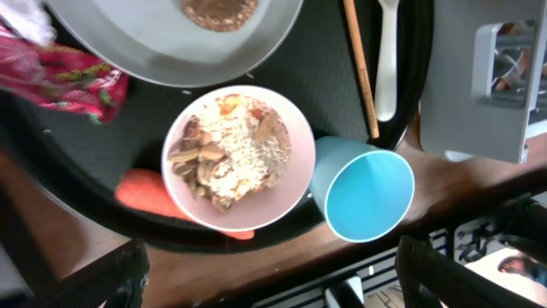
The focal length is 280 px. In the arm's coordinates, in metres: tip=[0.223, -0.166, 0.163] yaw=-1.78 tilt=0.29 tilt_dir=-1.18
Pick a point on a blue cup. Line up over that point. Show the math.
Blue cup: pixel (361, 185)
Going straight down, the gripper lands at: (231, 144)
Offset right in the image ≈ 0.122 m
Offset up in the image ≈ -0.046 m
Image right, in the arm's axes = (cos(yaw), sin(yaw)) = (cos(-1.78), sin(-1.78)) = (-0.208, -0.978)
Image up, in the arm's axes = (-sin(yaw), cos(yaw)) = (0.978, -0.208)
Move = offset right · image right + offset up · image up = 0.122 · (-0.208, -0.978) + (-0.046) · (0.978, -0.208) = (-0.070, -0.110) m
New position = tip + move = (0.223, -0.166) + (-0.070, -0.110) = (0.153, -0.276) m
Length of the move = √((-0.070)² + (-0.110)²) = 0.130 m
Already lined up (within 0.02 m)? 0.130 ≥ 0.02, so no
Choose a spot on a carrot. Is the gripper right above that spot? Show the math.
Carrot: pixel (141, 191)
Going straight down, the gripper lands at: (231, 144)
Offset right in the image ≈ -0.072 m
Offset up in the image ≈ -0.033 m
Image right, in the arm's axes = (cos(yaw), sin(yaw)) = (cos(-1.78), sin(-1.78)) = (-0.208, -0.978)
Image up, in the arm's axes = (-sin(yaw), cos(yaw)) = (0.978, -0.208)
Move = offset right · image right + offset up · image up = -0.072 · (-0.208, -0.978) + (-0.033) · (0.978, -0.208) = (-0.017, 0.077) m
New position = tip + move = (0.223, -0.166) + (-0.017, 0.077) = (0.206, -0.089) m
Length of the move = √((-0.017)² + 0.077²) = 0.079 m
Lined up (within 0.02 m)? 0.079 ≥ 0.02, so no
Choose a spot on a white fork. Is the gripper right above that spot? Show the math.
White fork: pixel (386, 75)
Going straight down, the gripper lands at: (231, 144)
Offset right in the image ≈ 0.152 m
Offset up in the image ≈ 0.055 m
Image right, in the arm's axes = (cos(yaw), sin(yaw)) = (cos(-1.78), sin(-1.78)) = (-0.208, -0.978)
Image up, in the arm's axes = (-sin(yaw), cos(yaw)) = (0.978, -0.208)
Move = offset right · image right + offset up · image up = 0.152 · (-0.208, -0.978) + 0.055 · (0.978, -0.208) = (0.022, -0.160) m
New position = tip + move = (0.223, -0.166) + (0.022, -0.160) = (0.245, -0.326) m
Length of the move = √(0.022² + (-0.160)²) = 0.162 m
Lined up (within 0.02 m)? 0.162 ≥ 0.02, so no
